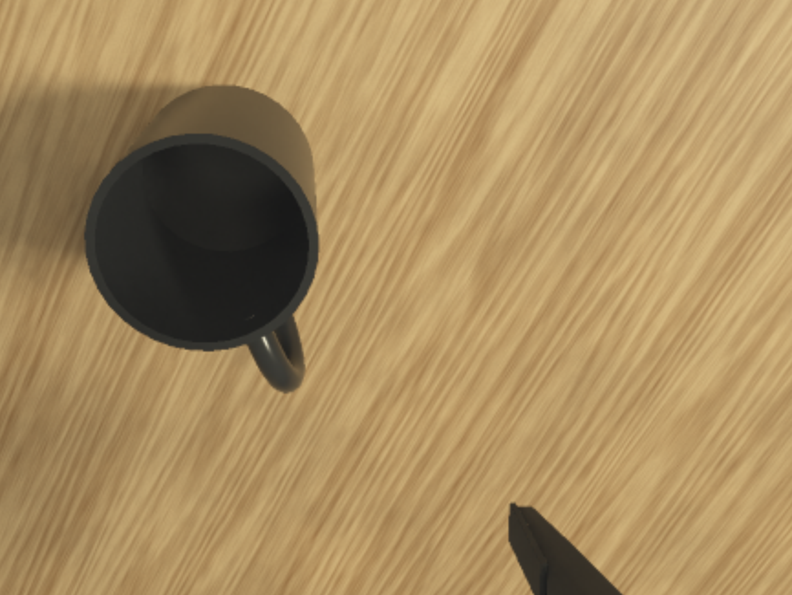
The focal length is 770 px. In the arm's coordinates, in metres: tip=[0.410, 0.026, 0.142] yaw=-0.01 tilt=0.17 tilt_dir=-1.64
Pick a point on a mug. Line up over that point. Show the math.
Mug: pixel (213, 229)
Going straight down, the gripper lands at: (263, 334)
Offset right in the picture ~ -0.023 m
Offset up in the picture ~ 0.006 m
Picture right, in the arm's axes = (cos(yaw), sin(yaw)) = (cos(-0.01), sin(-0.01)) = (1.000, -0.010)
Picture up, in the arm's axes = (-sin(yaw), cos(yaw)) = (0.010, 1.000)
Move = offset right * picture right + offset up * picture up = -0.023 * (1.000, -0.010) + 0.006 * (0.010, 1.000) = (-0.023, 0.006) m
New position = tip + move = (0.410, 0.026) + (-0.023, 0.006) = (0.387, 0.032) m
Length of the move = sqrt((-0.023)**2 + 0.006**2) = 0.024 m
Lined up before the move (within 0.02 m)? 0.024 >= 0.02, so no
